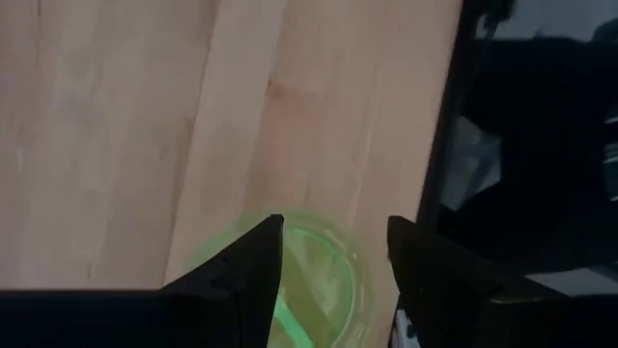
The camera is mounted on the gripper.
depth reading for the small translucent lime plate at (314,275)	26.1 centimetres
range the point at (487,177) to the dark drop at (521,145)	4.3 centimetres
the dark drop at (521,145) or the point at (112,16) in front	The point at (112,16)
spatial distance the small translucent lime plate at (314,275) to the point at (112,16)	23.9 centimetres
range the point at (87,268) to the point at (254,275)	21.0 centimetres
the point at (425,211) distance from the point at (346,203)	7.7 centimetres
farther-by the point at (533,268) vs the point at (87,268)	7.1 centimetres
